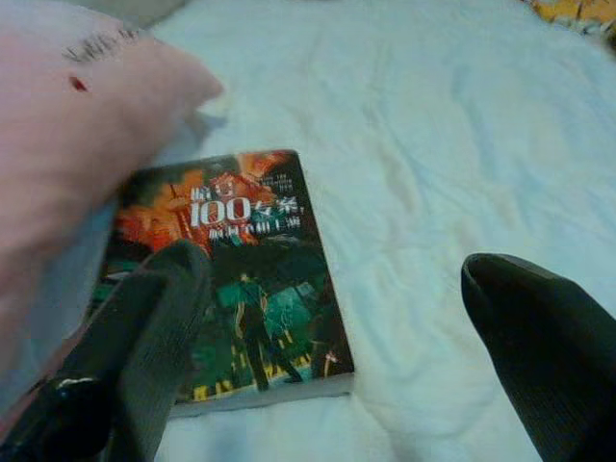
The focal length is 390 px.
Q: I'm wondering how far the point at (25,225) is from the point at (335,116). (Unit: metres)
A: Around 0.326 metres.
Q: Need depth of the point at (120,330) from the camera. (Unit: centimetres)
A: Around 6.2 centimetres.
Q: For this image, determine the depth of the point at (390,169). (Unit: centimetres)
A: Around 35.3 centimetres.
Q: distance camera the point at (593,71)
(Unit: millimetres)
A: Around 560 millimetres.
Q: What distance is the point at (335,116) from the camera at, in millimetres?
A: Around 435 millimetres.
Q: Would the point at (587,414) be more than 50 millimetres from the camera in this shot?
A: Yes.
